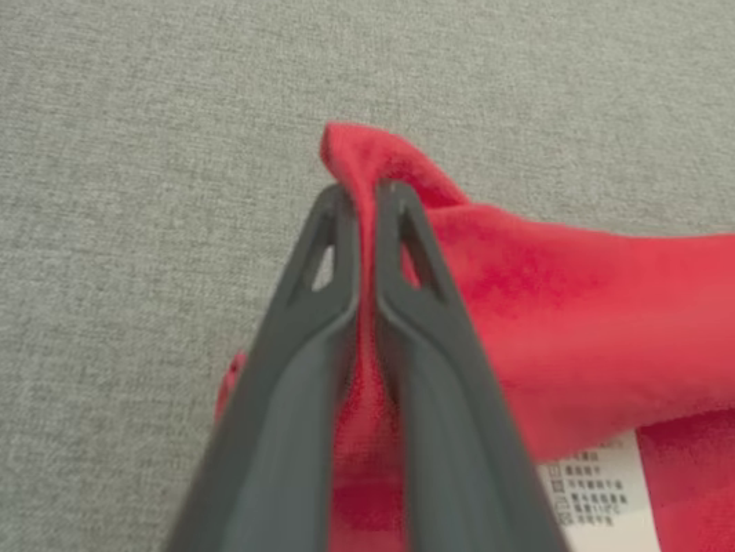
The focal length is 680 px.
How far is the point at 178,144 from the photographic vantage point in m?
0.183

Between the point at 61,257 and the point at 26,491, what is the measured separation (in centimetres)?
5.2

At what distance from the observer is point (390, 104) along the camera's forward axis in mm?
211

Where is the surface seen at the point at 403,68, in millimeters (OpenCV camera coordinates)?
(12, -71, 223)

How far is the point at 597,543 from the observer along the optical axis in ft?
0.504

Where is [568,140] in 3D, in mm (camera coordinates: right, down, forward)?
(66, -45, 221)

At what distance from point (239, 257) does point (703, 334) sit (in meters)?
0.116

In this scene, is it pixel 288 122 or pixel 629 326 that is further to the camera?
pixel 288 122

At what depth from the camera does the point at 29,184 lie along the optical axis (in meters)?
0.166

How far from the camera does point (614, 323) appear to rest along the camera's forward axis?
0.551 feet

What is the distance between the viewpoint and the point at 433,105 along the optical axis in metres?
0.215

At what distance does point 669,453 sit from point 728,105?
0.494 ft

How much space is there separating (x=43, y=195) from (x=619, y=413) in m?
0.148

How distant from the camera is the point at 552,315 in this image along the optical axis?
0.537ft

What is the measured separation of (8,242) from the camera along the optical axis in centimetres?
15.7

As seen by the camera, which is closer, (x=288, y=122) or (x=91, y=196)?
(x=91, y=196)

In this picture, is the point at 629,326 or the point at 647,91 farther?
the point at 647,91

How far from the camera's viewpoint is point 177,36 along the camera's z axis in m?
0.207

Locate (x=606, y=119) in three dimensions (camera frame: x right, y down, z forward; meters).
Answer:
(0.083, -0.054, 0.231)

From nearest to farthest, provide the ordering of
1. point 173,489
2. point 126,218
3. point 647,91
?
point 173,489 → point 126,218 → point 647,91

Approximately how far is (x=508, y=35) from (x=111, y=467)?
0.659 feet

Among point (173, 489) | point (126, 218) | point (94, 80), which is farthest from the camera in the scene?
point (94, 80)

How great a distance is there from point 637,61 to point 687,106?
0.028m
